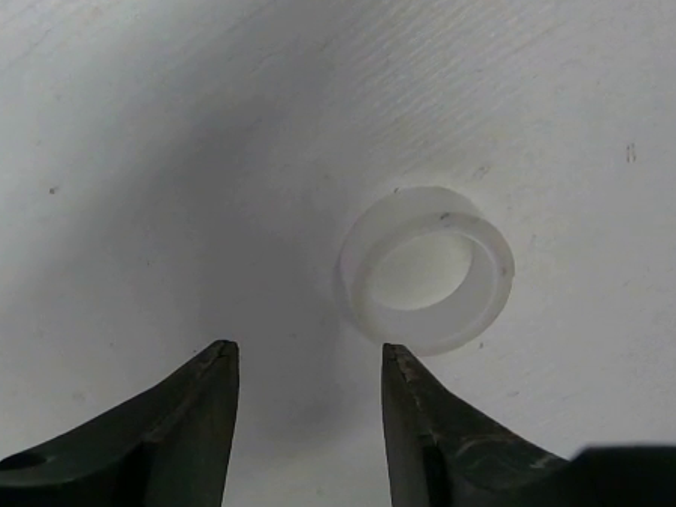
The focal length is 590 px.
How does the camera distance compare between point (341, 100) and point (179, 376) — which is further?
point (341, 100)

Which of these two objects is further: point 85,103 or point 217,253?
point 217,253

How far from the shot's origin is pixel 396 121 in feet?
0.56

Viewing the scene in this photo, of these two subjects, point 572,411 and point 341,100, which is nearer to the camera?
point 341,100

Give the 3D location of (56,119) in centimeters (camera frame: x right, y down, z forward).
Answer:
(-7.4, -3.5, 15.5)

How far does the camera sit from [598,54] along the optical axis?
172mm

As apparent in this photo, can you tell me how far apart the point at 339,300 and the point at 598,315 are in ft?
0.32

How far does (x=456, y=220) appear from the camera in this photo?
187 mm

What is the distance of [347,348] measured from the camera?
0.20 metres

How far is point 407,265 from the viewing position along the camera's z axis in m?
0.19

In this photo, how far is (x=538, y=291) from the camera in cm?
20.8

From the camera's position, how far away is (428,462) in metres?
0.08

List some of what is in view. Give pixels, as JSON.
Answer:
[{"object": "ring", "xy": [428, 267]}]

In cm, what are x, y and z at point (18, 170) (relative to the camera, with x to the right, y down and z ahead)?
(-8.6, -2.2, 15.9)

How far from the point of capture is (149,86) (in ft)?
0.51

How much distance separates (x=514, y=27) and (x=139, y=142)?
0.349ft

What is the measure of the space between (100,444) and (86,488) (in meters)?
0.02

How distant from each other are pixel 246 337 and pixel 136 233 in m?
0.05
